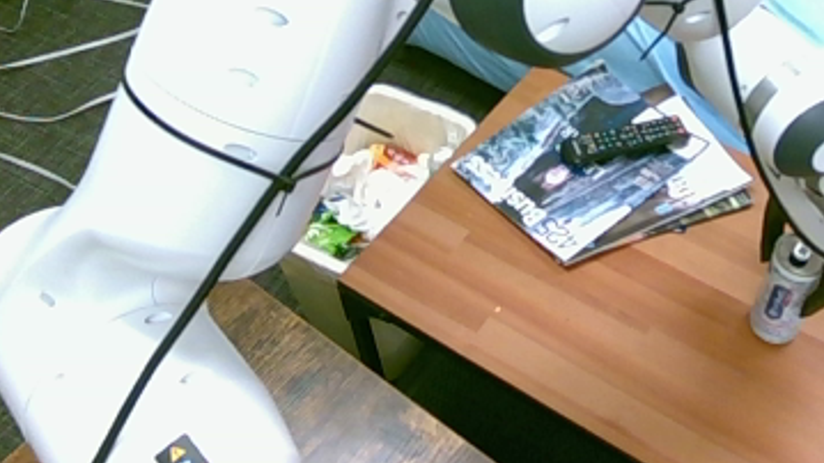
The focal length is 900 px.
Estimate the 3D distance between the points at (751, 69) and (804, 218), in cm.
22.2
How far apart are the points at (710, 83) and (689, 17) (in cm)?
23.7
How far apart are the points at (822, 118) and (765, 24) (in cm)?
10.9
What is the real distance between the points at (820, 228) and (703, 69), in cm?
21.5
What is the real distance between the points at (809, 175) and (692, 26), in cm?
24.2
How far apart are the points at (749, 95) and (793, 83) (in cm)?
3.8
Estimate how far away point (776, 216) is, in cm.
94.9
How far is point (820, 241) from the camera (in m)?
0.864
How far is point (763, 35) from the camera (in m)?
0.754
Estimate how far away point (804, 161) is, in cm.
71.5
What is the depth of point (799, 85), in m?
0.710
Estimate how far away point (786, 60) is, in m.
0.730
